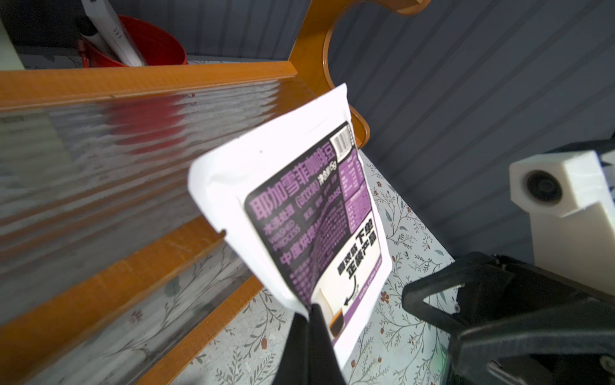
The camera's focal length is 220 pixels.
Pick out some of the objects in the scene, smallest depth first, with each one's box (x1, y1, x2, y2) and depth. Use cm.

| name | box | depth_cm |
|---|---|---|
| white marker | [82, 0, 147, 66] | 19.4 |
| white marker | [75, 16, 119, 61] | 20.0 |
| red plastic container | [78, 15, 188, 68] | 27.4 |

